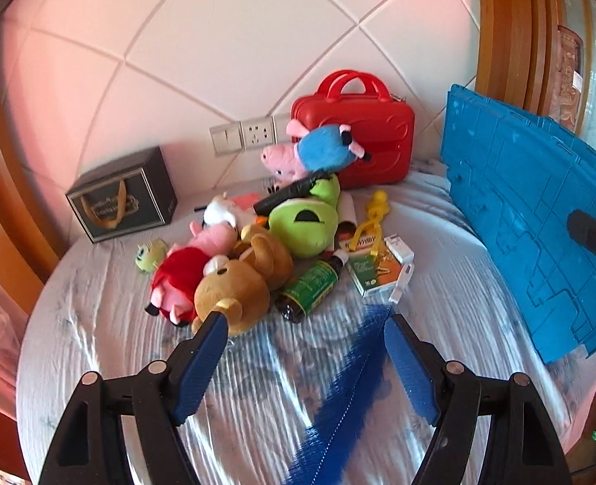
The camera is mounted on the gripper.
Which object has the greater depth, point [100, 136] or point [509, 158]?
point [100, 136]
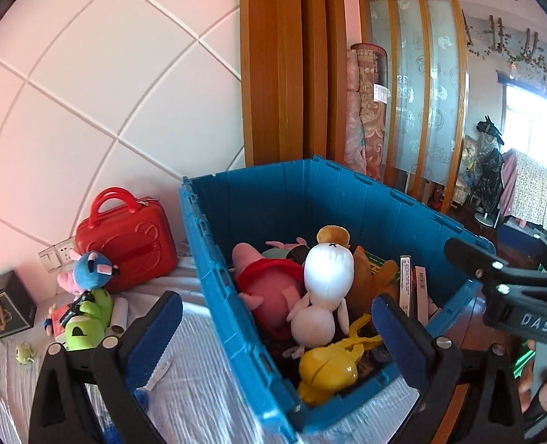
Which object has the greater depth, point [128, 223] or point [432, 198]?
point [432, 198]
